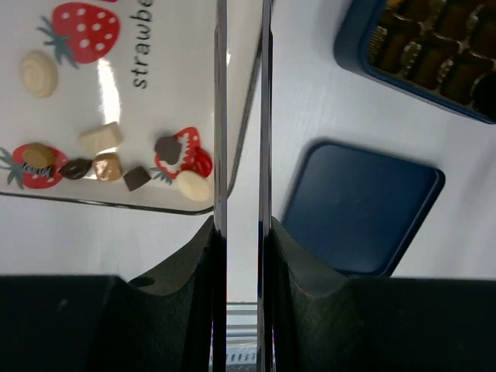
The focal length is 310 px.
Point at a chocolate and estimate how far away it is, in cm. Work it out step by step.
Position in the image: (136, 177)
Opposite edges: (125, 183), (147, 172)
Size in the image = sqrt((147 - 125)**2 + (183 - 172)**2) = 25 px
Actual size ~ 2.4 cm
Distance from the camera = focal length * actual size / size in the image = 310 * 2.4 / 25 = 29.8 cm
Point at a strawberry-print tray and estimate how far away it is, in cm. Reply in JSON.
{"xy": [133, 60], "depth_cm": 26.9}
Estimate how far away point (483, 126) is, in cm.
35.8
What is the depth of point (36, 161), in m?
0.28
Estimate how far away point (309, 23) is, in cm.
28.0
